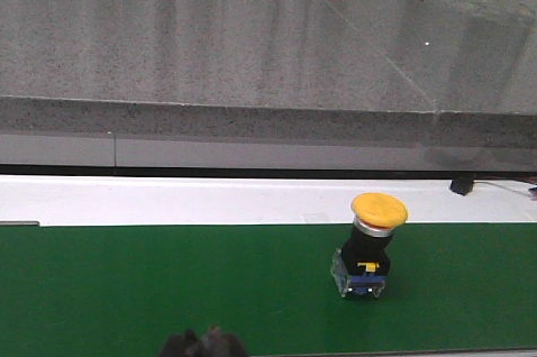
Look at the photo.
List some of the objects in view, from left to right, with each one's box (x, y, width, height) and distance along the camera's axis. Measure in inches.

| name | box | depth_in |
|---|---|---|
| black cylinder with orange top | [340, 193, 68, 83] | 14.9 |
| black cable connector | [449, 174, 26, 22] | 27.0 |

